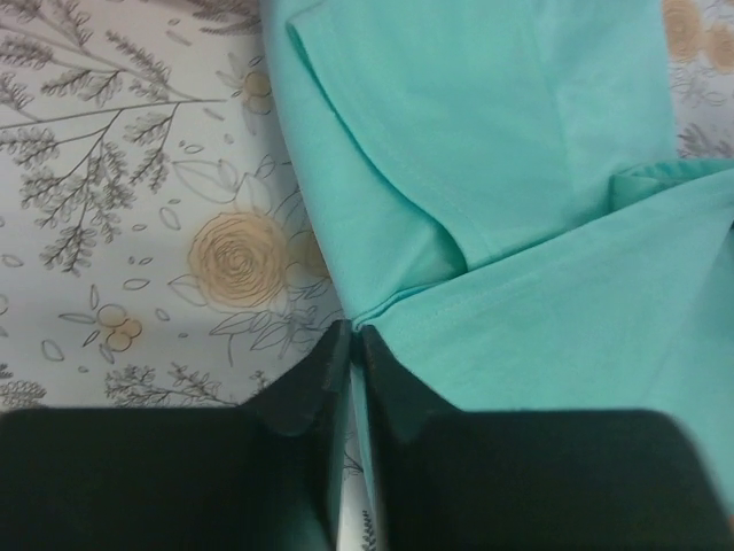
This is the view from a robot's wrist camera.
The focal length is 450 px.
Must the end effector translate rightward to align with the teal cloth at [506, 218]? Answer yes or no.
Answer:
yes
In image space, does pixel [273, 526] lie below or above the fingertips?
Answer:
below
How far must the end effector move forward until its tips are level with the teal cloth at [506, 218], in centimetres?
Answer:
5.9 centimetres
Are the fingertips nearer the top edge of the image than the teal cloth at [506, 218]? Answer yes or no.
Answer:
no
